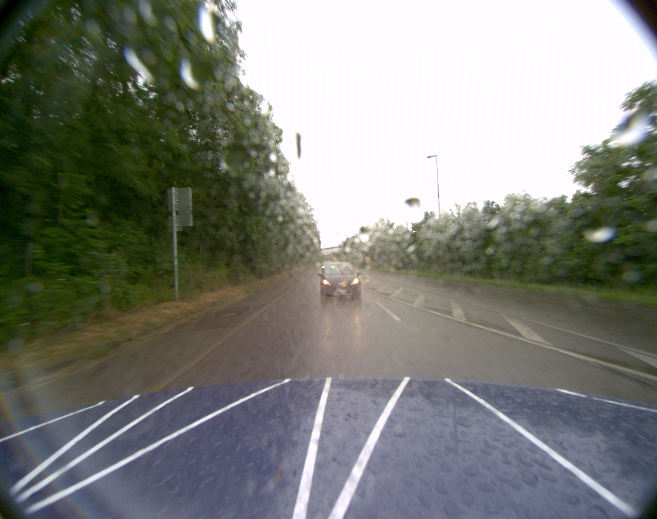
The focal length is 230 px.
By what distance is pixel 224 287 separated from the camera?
11.6m

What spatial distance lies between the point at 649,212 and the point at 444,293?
7.28 m

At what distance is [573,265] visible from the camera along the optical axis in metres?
9.09

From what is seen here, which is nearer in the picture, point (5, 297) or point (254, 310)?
point (5, 297)

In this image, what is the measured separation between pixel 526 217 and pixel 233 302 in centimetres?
1675

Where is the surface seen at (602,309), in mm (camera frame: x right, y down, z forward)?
(7757, 1351, 6558)

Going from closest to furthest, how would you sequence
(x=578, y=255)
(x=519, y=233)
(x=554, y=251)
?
(x=578, y=255)
(x=554, y=251)
(x=519, y=233)

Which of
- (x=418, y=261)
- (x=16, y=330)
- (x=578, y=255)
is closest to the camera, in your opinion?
(x=16, y=330)

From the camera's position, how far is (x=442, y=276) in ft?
57.3

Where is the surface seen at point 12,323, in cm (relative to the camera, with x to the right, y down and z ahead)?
(-523, 102, 380)

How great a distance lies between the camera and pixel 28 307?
13.0 ft

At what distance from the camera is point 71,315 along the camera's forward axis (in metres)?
4.73

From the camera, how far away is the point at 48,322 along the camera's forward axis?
4.31 metres

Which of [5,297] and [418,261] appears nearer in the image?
[5,297]

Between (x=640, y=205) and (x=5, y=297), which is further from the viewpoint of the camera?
(x=640, y=205)

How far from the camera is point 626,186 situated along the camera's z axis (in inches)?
329

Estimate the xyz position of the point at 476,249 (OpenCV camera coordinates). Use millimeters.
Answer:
(10329, -893, 16294)

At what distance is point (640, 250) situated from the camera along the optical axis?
8.70 meters

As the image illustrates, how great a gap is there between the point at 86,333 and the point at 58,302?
817 mm

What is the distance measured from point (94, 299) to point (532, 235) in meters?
17.8

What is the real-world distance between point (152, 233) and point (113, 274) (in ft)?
28.0

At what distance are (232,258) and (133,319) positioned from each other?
894 centimetres

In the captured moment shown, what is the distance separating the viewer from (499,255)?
13460 mm
